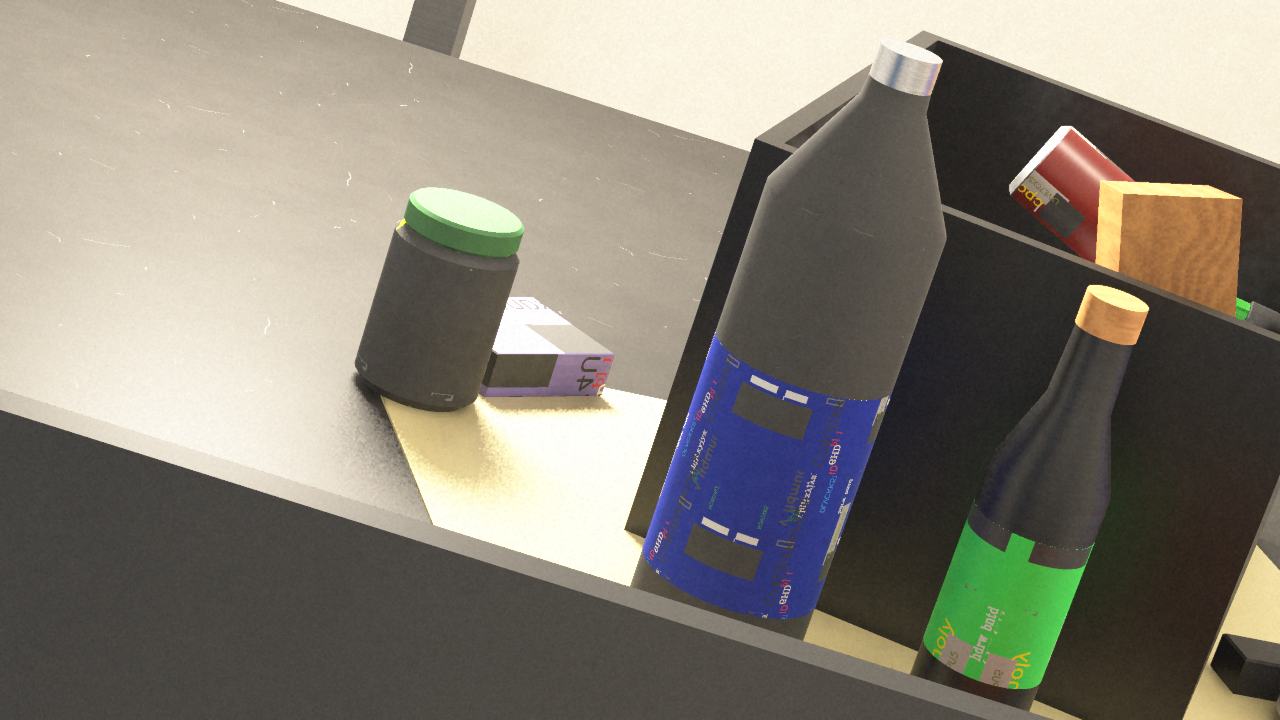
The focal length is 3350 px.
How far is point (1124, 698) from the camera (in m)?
1.680
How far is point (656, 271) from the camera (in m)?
2.182
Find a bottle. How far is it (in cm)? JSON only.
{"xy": [804, 359], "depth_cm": 153.3}
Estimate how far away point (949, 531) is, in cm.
168.7
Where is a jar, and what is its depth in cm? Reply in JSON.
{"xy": [440, 300], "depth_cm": 178.3}
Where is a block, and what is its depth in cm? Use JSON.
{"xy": [1173, 238], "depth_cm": 166.1}
